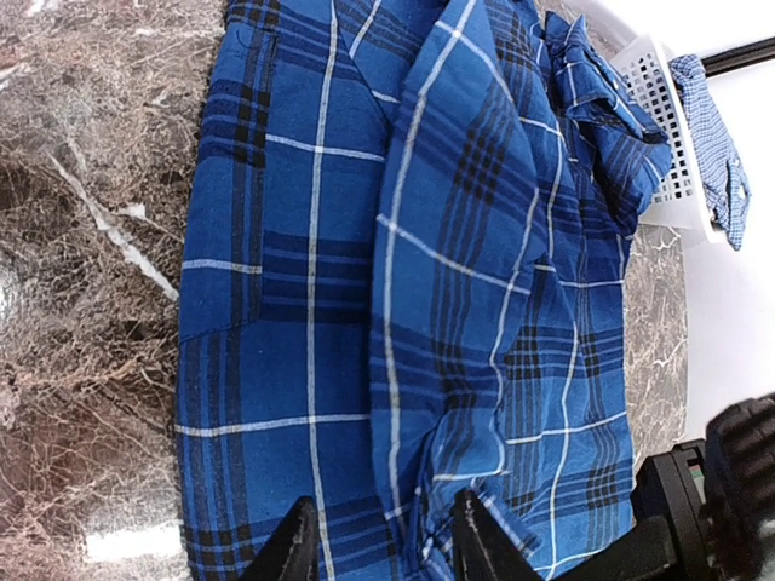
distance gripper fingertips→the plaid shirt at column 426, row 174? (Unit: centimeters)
Around 16.0 centimeters to the plaid shirt at column 426, row 174.
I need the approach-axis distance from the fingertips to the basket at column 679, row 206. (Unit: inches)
About 11.6 inches.
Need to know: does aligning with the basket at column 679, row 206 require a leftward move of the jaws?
no
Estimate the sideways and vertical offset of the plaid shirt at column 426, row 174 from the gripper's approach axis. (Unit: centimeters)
The gripper should go 2.2 centimeters right and 5.8 centimeters up.
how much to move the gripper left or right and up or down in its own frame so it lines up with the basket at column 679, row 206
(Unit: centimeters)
The in-plane displacement from the gripper axis to the basket at column 679, row 206 amounts to 31.3 centimeters right and 2.7 centimeters up.
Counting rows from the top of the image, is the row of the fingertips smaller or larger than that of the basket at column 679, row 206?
The row number is larger for the fingertips.
